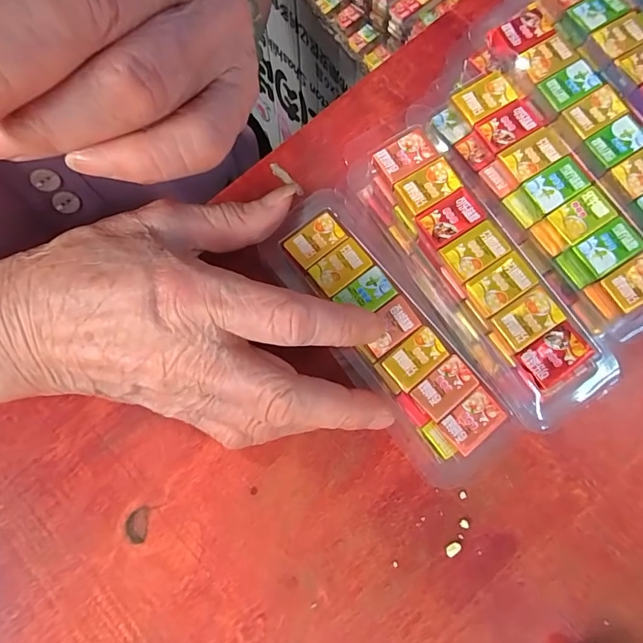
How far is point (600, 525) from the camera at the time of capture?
186mm

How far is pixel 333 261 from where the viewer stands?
0.623 feet

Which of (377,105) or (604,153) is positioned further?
(377,105)

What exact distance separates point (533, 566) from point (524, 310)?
114mm

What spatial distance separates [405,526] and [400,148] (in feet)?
0.55

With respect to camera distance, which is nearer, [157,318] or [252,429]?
[157,318]

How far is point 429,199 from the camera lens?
17.5cm

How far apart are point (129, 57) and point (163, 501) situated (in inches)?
6.86

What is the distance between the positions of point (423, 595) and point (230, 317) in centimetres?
14.5

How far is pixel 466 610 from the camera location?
0.18 metres

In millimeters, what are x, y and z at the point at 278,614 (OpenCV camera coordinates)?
(-17, 123, 187)

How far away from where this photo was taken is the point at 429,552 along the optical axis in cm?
18.8

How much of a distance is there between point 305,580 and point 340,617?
0.068 feet

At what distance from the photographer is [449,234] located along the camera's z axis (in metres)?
0.17

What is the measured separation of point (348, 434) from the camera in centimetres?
20.0

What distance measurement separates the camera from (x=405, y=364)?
0.592 ft

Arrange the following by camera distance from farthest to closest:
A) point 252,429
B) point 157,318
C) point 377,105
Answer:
point 377,105, point 252,429, point 157,318

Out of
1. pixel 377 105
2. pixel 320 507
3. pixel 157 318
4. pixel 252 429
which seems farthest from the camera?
pixel 377 105

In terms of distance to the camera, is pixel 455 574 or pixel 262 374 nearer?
pixel 262 374

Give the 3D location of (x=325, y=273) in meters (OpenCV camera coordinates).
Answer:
(0.003, -0.022, 0.189)

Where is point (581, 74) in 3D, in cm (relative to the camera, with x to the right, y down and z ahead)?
(11.9, -11.3, 18.3)

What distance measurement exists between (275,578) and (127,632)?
6.4cm

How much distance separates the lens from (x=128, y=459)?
0.666 feet
